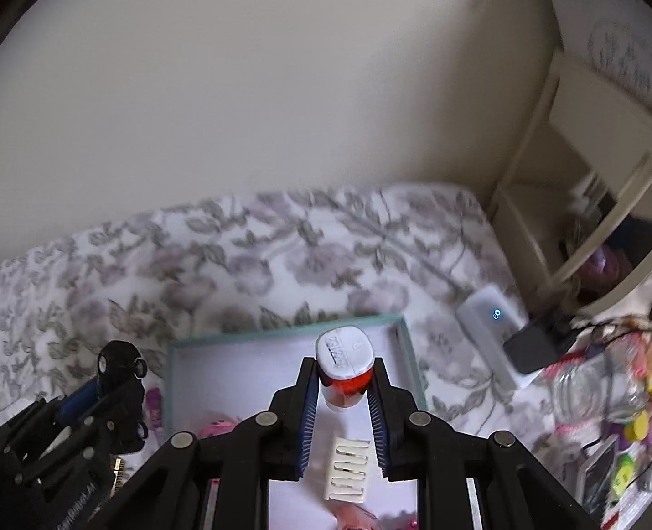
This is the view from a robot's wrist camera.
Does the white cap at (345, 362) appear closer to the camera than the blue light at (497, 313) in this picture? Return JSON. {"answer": true}
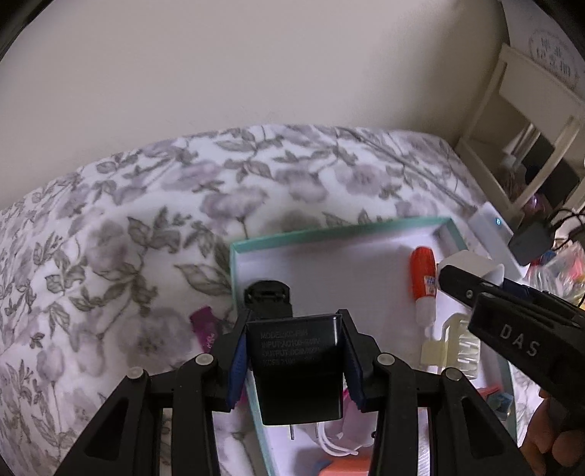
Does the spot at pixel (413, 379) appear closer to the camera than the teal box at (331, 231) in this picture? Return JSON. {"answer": true}
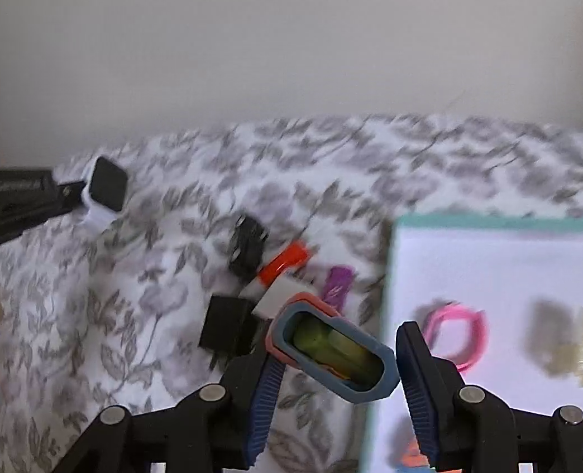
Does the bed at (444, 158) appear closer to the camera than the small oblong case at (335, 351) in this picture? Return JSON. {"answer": false}
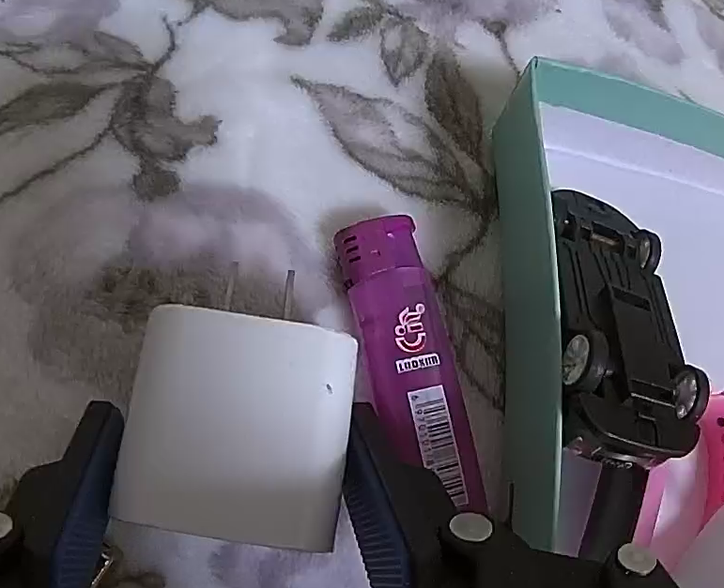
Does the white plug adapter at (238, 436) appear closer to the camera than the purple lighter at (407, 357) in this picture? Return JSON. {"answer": true}
